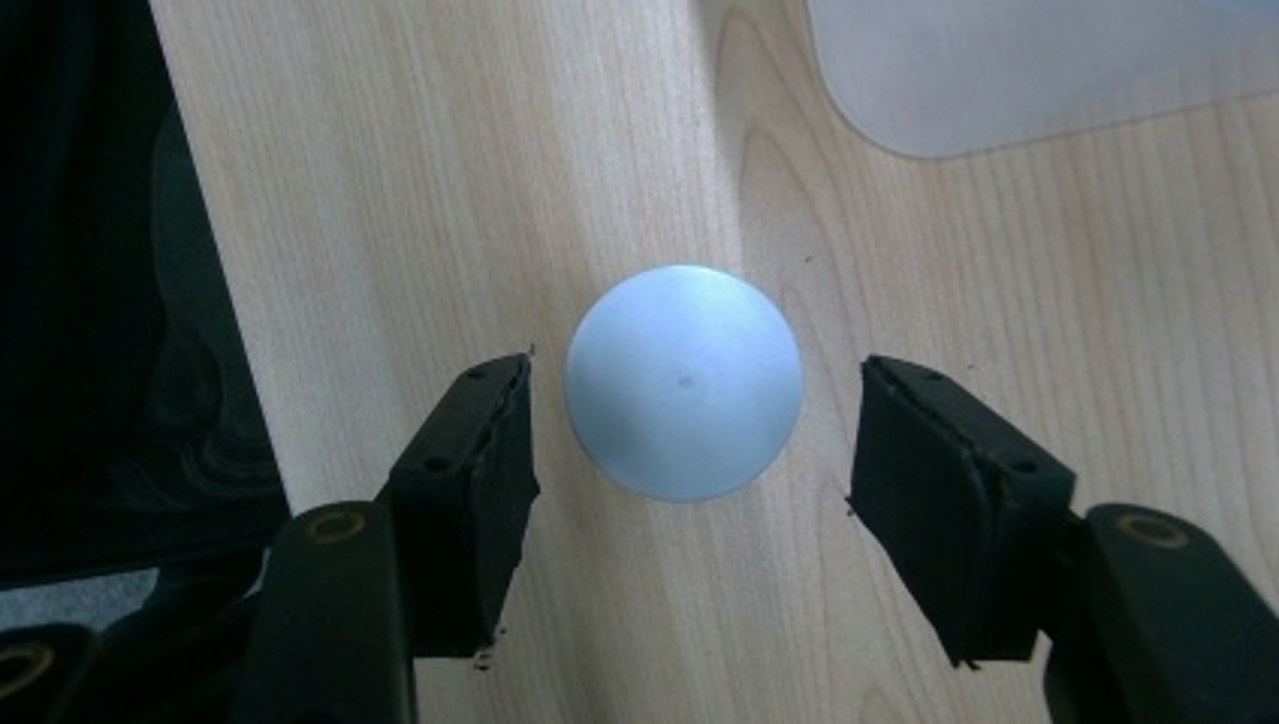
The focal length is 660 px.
Verify: width of the white cap at (686, 369) > 2 cm? Return a boolean.
True
